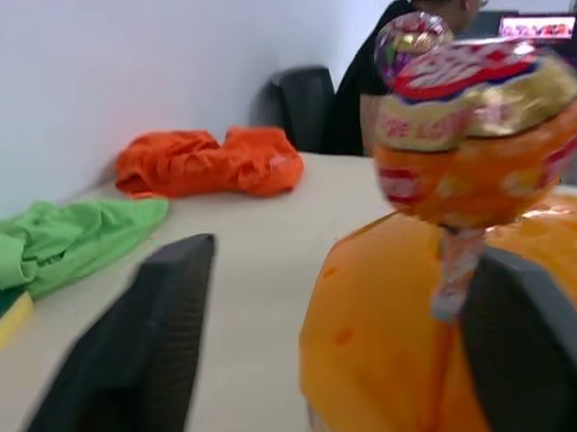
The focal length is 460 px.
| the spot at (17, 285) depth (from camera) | 447 mm |
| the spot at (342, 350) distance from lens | 120 mm |
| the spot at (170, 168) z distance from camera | 673 mm |
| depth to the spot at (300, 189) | 744 mm |
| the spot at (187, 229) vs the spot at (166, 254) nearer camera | the spot at (166, 254) |
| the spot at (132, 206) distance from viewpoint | 569 mm |
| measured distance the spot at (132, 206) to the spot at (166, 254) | 513 mm |
